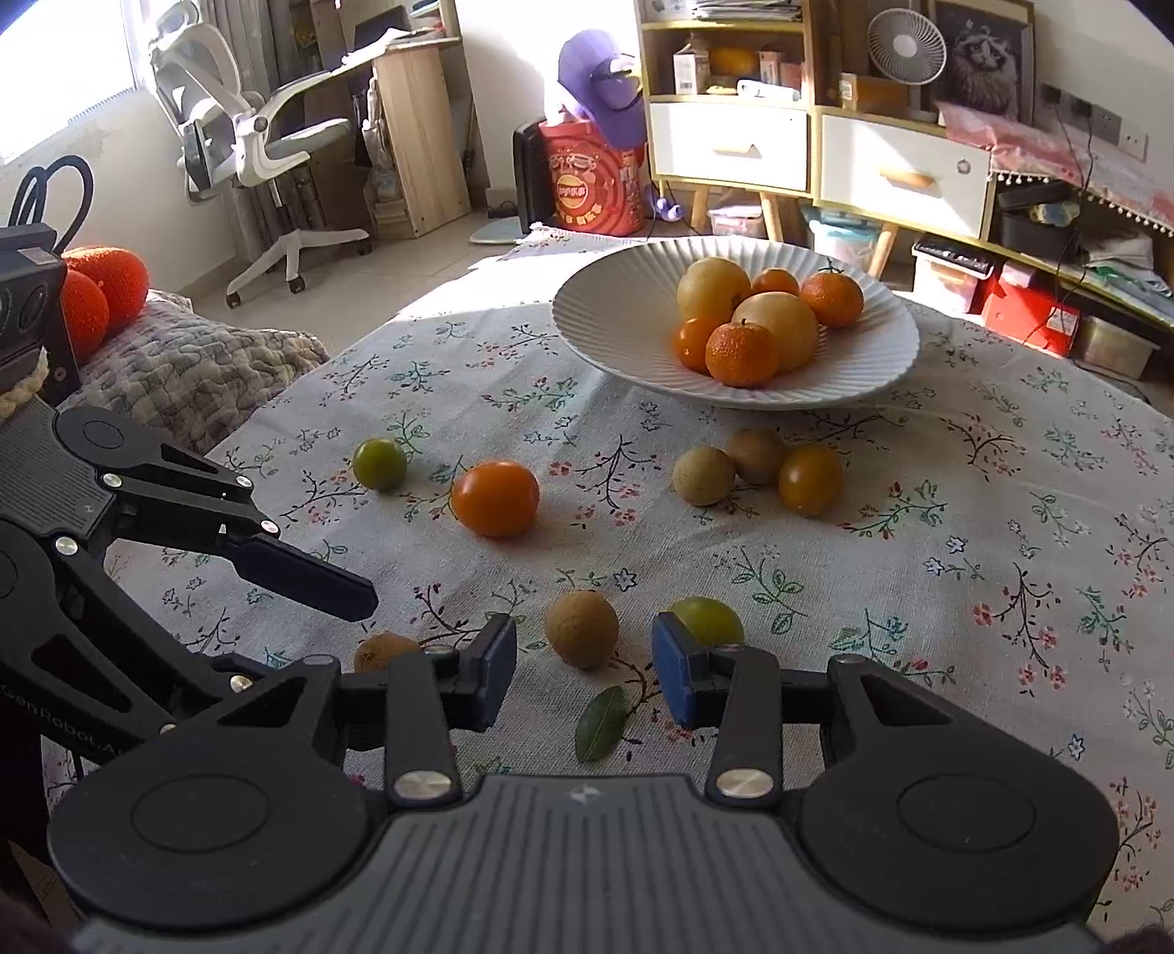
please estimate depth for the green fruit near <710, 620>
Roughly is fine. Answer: 16 centimetres.
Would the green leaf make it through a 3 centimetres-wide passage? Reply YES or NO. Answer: YES.
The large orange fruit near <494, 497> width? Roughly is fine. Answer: 4 centimetres.
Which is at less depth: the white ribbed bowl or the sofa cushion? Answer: The white ribbed bowl.
